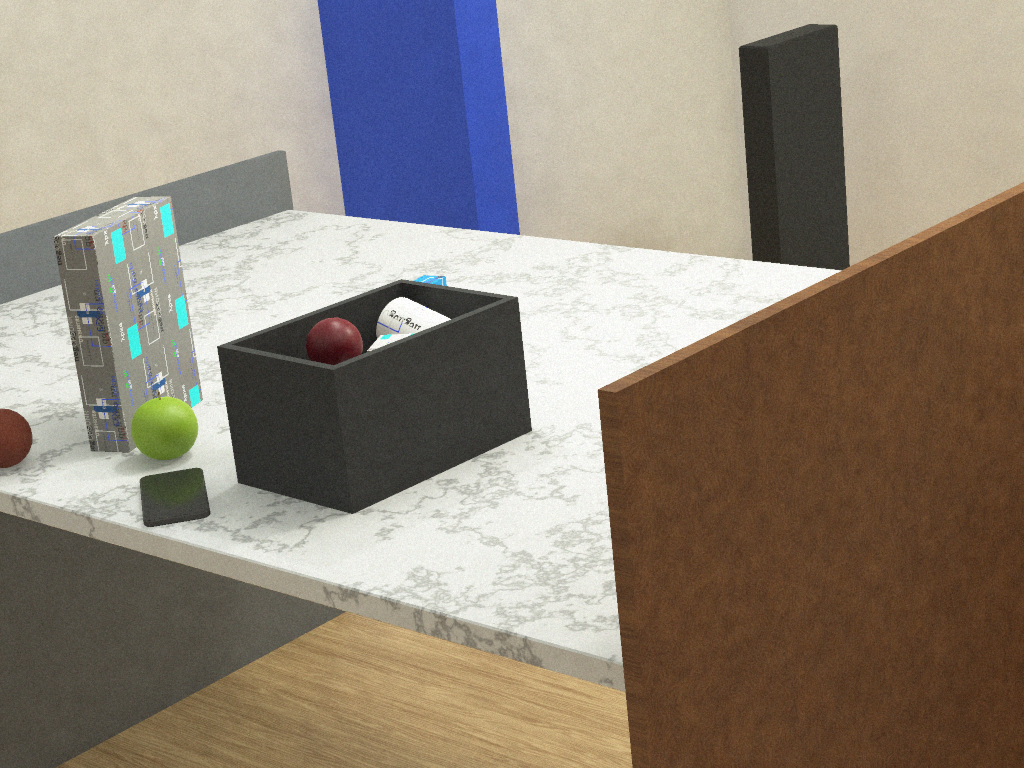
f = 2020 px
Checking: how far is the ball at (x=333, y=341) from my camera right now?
Roughly 2.35 metres.
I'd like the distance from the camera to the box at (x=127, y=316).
Roughly 2.52 metres.
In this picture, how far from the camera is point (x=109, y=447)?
Roughly 2.54 metres.
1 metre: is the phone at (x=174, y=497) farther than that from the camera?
Yes.
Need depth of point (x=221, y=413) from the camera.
Roughly 2.64 metres.
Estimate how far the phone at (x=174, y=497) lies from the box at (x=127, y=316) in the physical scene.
Roughly 0.30 metres.
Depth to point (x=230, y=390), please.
Roughly 2.34 metres.
